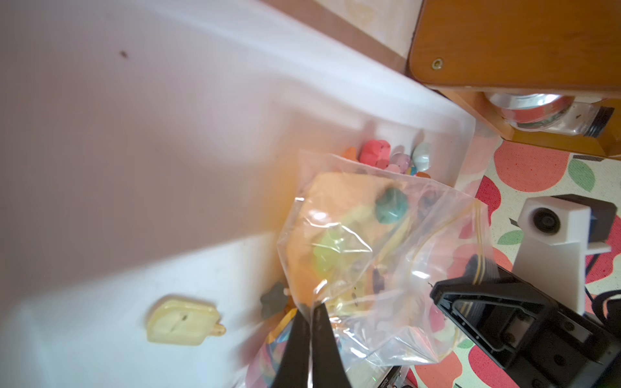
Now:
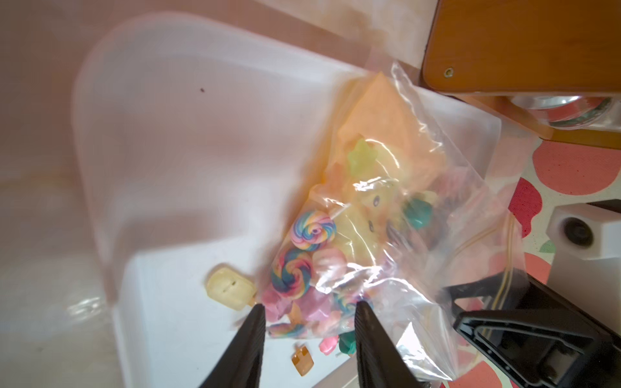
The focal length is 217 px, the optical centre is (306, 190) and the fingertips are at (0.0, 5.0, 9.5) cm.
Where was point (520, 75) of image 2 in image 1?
[514, 70]
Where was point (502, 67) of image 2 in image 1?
[495, 60]
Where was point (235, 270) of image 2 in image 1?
[187, 299]
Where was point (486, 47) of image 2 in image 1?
[478, 37]
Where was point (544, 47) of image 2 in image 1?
[541, 40]
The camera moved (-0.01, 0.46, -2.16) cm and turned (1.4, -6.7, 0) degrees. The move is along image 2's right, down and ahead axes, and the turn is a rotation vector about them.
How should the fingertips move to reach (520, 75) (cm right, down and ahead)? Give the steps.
Match in image 1: (514, 70)
Lens distortion: small
Without the rotation = (514, 70) rotated by (-1.4, 6.7, 0) degrees = (565, 61)
Shift in x = 565 − 520 = 45 px
Pixels from centre = 565 − 306 = 259 px
Depth = (focal length × move right − pixels from centre × move ahead) / shift = (217 × (-0.01) − 259 × (-2.16)) / 45 = (-2.17 − (-559.44)) / 45 = 557.27 / 45 = 12.4 cm
Right of the camera ≈ 12.3 cm
Down from the camera ≈ -6.1 cm
Offset = (right, down, depth) − fingertips = (12.3, -6.1, 12.4) − (0.0, 5.0, 9.5) = (12.3, -11.1, 2.9) cm
If I closed now, would that point be between the fingertips? no
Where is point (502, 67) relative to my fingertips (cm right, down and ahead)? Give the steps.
Match in image 1: (495, 60)
Lens distortion: small
Without the rotation = (495, 60) rotated by (-1.4, 6.7, 0) degrees = (541, 52)
Shift in x = 541 − 502 = 39 px
Pixels from centre = 541 − 306 = 235 px
Depth = (focal length × move right − pixels from centre × move ahead) / shift = (217 × (-0.01) − 235 × (-2.16)) / 39 = (-2.17 − (-507.6)) / 39 = 505.43 / 39 = 13.0 cm
Right of the camera ≈ 11.8 cm
Down from the camera ≈ -6.9 cm
Offset = (right, down, depth) − fingertips = (11.8, -6.9, 13.0) − (0.0, 5.0, 9.5) = (11.8, -11.9, 3.5) cm
If I closed now, would that point be between the fingertips? no
